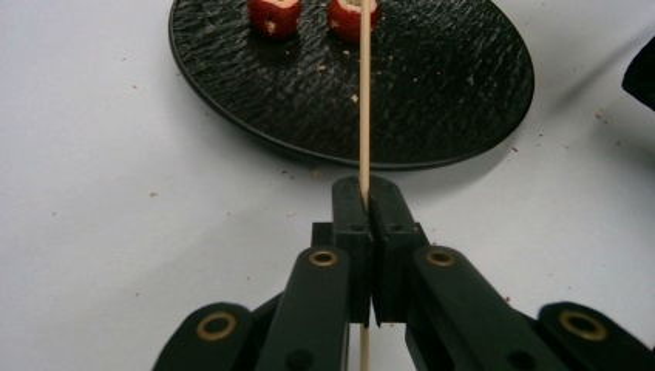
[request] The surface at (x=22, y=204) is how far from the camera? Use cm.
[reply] about 13.6 centimeters
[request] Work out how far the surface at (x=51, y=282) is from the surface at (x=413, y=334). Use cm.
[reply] about 12.9 centimeters
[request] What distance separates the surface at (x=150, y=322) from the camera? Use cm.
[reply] about 11.9 centimeters
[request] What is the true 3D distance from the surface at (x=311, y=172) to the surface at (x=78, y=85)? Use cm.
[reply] about 13.0 centimeters
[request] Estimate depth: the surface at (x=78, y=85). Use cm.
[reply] about 17.2 centimeters
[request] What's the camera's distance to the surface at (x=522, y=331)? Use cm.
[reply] about 5.0 centimeters
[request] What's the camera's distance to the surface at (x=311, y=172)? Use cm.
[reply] about 16.2 centimeters
